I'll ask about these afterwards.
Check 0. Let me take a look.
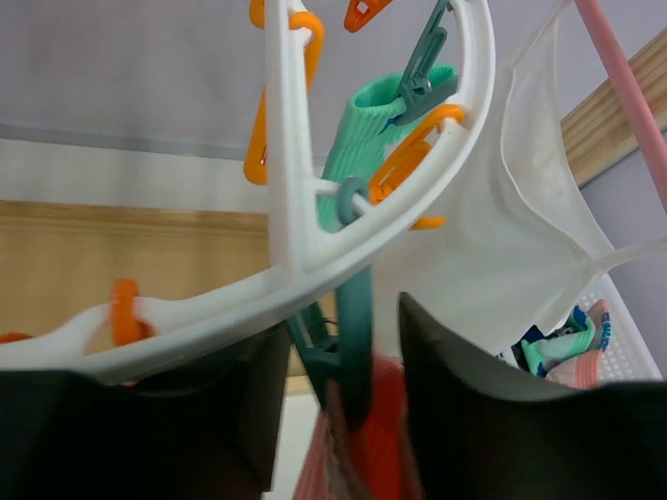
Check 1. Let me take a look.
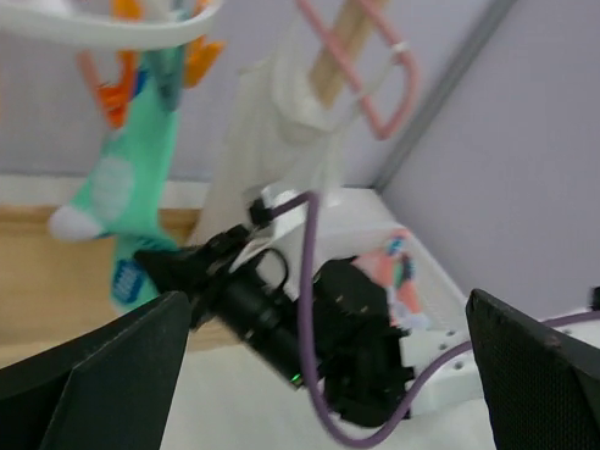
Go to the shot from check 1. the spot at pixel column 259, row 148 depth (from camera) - 63.1 centimeters
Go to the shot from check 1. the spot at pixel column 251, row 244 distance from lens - 39.9 centimeters
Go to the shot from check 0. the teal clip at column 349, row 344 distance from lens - 12.0 centimeters
